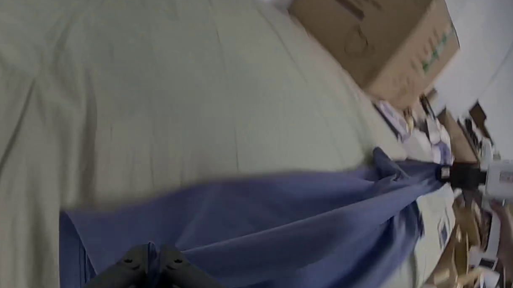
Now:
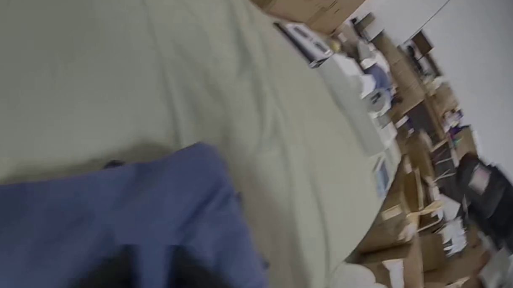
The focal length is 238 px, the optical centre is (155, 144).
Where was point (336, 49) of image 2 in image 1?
[411, 124]
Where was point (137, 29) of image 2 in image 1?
[309, 100]
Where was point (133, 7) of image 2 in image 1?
[300, 81]
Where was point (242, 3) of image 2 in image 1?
[352, 85]
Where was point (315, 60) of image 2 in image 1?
[400, 135]
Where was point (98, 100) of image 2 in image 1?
[308, 146]
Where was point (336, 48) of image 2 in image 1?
[411, 124]
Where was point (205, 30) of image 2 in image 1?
[341, 107]
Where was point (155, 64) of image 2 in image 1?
[327, 128]
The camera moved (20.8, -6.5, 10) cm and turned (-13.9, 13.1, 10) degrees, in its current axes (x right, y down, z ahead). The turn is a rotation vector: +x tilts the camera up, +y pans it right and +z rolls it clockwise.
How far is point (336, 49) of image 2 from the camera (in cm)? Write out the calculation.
Same point in image 1: (411, 124)
Lens distortion: too large to triangulate
Depth ≈ 69.8 cm
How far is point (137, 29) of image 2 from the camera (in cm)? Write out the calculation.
Same point in image 1: (309, 100)
Lens distortion: too large to triangulate
Depth ≈ 32.2 cm
